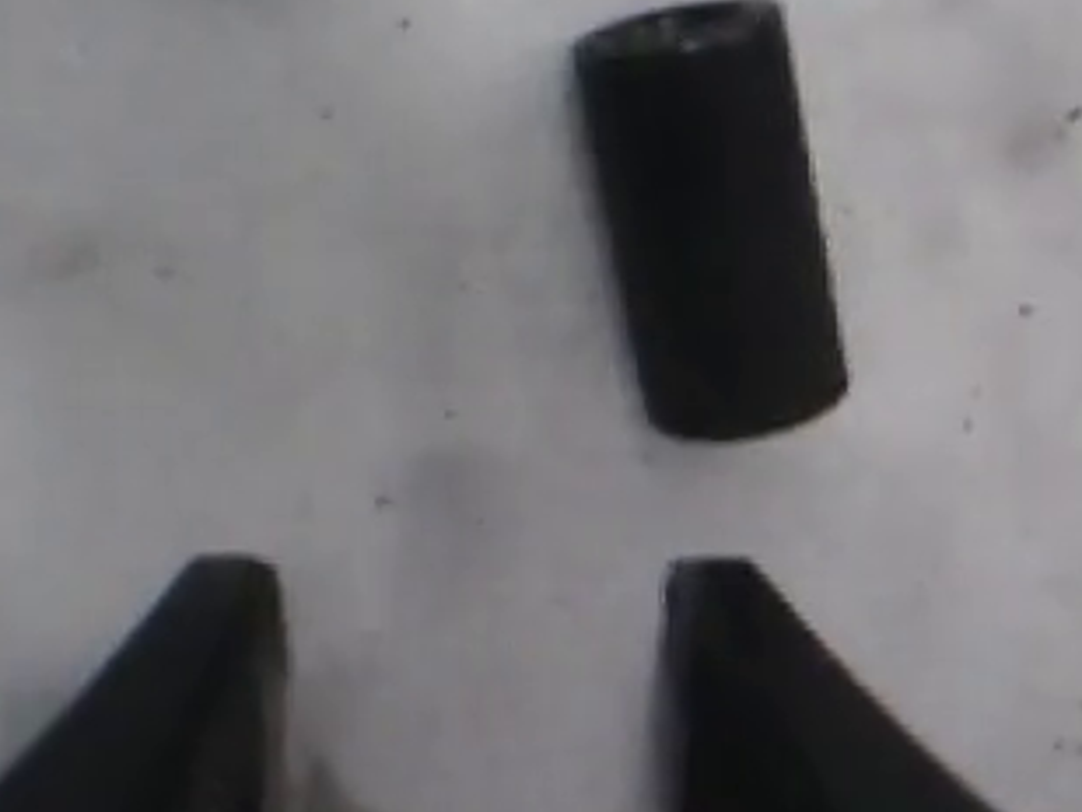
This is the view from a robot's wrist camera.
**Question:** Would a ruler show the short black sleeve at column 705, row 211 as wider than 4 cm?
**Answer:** No.

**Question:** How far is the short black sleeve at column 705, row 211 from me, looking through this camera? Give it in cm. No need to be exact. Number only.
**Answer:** 14

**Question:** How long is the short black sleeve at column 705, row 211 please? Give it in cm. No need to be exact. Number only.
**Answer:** 4

